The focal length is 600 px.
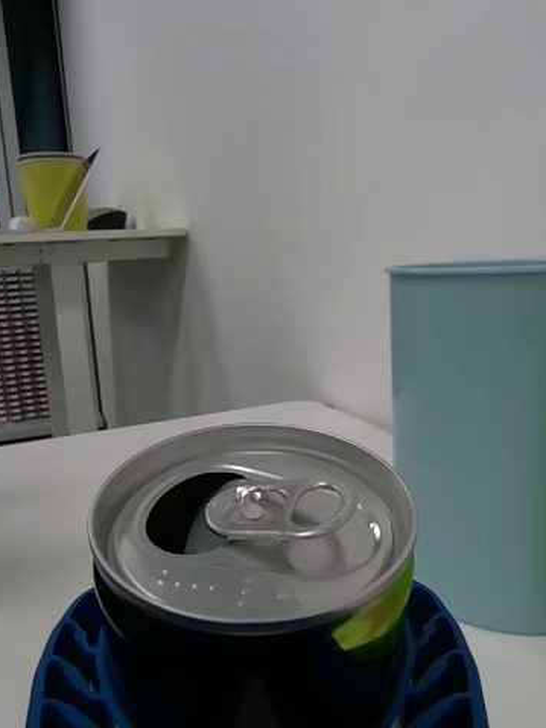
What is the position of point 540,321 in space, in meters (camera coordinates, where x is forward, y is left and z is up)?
(0.320, -0.141, 0.022)

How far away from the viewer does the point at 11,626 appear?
1.245 feet

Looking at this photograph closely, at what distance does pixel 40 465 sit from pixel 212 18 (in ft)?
3.248

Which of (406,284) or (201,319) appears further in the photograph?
(201,319)

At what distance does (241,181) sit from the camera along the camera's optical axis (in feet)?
3.885

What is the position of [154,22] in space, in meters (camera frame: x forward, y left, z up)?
(1.606, 0.315, 0.908)

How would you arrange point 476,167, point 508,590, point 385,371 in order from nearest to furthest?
point 508,590 < point 476,167 < point 385,371

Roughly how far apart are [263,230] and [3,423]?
264.9 centimetres

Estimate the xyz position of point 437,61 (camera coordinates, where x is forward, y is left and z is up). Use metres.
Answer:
(0.656, -0.175, 0.323)

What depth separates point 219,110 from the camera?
4.092 feet

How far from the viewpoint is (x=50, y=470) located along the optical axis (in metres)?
0.679

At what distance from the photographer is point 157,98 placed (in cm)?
164.8

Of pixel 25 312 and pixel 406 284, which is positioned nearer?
pixel 406 284

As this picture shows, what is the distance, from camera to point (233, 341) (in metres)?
1.308

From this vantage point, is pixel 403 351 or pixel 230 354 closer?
pixel 403 351

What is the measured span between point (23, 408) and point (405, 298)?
3.259 metres

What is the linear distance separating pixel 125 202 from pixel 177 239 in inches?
26.44

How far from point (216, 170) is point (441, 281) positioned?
1049mm

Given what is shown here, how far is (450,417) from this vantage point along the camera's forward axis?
0.354 m

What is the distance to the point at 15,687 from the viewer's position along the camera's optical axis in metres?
0.322

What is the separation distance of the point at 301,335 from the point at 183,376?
75.2 centimetres

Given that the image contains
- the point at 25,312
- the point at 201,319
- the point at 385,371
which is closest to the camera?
the point at 385,371

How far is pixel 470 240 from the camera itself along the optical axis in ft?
2.089
